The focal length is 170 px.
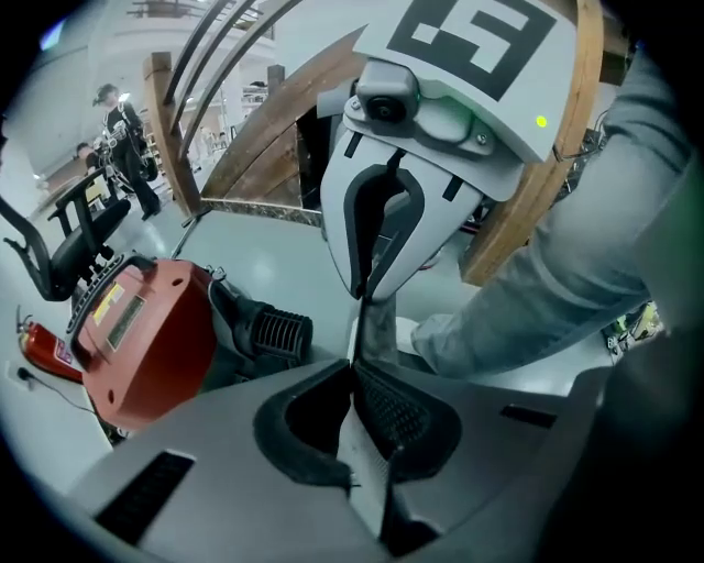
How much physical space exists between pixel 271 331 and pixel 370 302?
0.119 metres

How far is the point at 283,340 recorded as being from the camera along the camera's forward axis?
0.552 feet

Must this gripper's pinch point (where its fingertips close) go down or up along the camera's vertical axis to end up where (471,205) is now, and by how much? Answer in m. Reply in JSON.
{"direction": "up", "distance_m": 0.097}

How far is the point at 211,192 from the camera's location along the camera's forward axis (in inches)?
37.61

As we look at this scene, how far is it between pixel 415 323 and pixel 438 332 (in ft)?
0.366

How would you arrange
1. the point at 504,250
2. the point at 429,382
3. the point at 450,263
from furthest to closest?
the point at 450,263, the point at 504,250, the point at 429,382

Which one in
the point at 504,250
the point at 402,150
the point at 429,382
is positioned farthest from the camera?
the point at 504,250

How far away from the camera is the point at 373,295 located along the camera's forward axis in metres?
0.129

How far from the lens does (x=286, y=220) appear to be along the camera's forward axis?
3.254 ft

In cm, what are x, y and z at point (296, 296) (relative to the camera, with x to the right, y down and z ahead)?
(-23.1, 6.5, 67.5)

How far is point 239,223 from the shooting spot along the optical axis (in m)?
0.967

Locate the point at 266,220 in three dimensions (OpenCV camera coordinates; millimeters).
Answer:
(-561, -400, 998)

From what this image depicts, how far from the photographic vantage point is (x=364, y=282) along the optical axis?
137mm

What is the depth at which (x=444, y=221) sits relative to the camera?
0.290ft

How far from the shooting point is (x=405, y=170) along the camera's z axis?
89 mm

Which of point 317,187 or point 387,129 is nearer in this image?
point 387,129

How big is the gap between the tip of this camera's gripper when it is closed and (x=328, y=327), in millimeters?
519

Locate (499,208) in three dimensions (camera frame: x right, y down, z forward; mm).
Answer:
(626, -307, 535)

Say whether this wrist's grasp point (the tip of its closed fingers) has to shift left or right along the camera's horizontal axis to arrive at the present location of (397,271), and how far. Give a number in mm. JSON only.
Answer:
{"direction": "right", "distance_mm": 24}

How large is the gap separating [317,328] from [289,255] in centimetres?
41.8

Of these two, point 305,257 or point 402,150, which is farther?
point 305,257

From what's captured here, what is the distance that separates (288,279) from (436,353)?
0.639 meters

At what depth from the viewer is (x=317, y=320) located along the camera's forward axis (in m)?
0.619

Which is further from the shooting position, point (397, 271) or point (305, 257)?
point (305, 257)

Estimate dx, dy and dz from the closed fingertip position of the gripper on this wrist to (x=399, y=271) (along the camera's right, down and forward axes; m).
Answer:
(0.025, -0.060, 0.002)

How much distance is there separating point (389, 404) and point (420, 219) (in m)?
0.103

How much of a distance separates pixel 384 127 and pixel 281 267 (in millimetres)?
772
